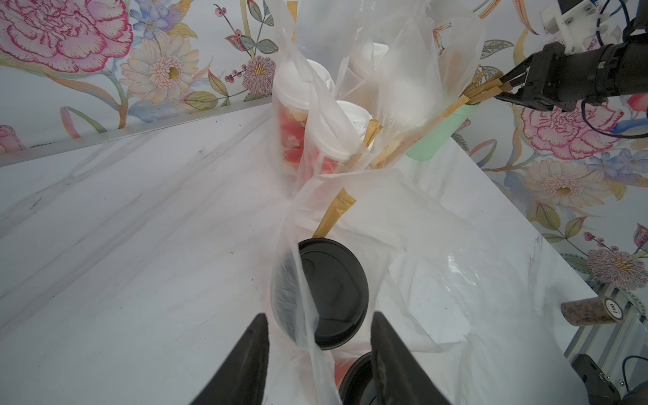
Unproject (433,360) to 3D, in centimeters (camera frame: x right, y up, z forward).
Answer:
(17.4, -23.7, 35.1)

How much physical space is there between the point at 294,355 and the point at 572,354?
1.633 feet

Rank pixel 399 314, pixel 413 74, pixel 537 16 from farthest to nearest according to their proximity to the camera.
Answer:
pixel 537 16
pixel 399 314
pixel 413 74

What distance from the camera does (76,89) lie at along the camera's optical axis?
0.371m

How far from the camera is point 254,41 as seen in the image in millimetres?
466

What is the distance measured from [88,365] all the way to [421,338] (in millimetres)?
447

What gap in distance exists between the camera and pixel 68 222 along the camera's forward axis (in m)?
0.335

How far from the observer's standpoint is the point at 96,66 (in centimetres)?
36.4

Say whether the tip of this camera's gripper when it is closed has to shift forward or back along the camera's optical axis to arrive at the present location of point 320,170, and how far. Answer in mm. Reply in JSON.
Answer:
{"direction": "forward", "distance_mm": 226}

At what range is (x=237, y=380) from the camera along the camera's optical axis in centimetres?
6.2

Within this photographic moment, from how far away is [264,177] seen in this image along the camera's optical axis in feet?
1.444

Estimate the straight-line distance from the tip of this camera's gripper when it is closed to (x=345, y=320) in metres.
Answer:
0.108

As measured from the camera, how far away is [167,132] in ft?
1.449

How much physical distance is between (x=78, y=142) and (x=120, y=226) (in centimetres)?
19.1

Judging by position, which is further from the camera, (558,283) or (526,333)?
(558,283)

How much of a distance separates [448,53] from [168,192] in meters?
0.490

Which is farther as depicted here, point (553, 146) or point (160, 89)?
point (553, 146)

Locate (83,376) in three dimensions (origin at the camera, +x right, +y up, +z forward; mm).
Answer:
(-277, -196, 265)

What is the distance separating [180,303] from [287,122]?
0.288 m

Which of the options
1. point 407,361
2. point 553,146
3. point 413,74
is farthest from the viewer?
point 553,146

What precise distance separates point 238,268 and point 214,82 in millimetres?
370

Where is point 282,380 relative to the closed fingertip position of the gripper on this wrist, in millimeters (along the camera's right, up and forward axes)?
(-51, -178, 207)

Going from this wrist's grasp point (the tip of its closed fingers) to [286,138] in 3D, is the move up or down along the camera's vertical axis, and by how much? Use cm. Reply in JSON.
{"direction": "up", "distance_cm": 14.2}

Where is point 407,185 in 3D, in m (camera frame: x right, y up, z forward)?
(0.191, 0.025, 0.503)

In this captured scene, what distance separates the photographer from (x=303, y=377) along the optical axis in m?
0.309

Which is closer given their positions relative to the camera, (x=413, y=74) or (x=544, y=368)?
(x=413, y=74)

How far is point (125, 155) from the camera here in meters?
0.402
